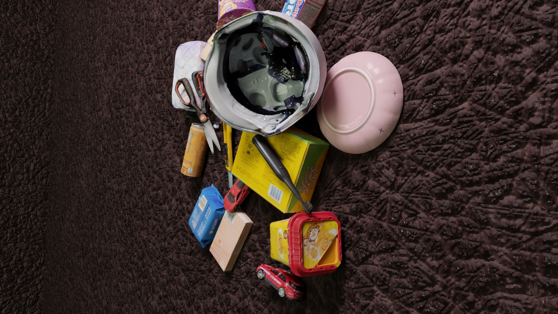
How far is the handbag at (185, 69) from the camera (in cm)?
114.4
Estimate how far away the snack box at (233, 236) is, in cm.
101.8
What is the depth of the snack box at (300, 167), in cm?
86.8
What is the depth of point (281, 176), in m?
0.770
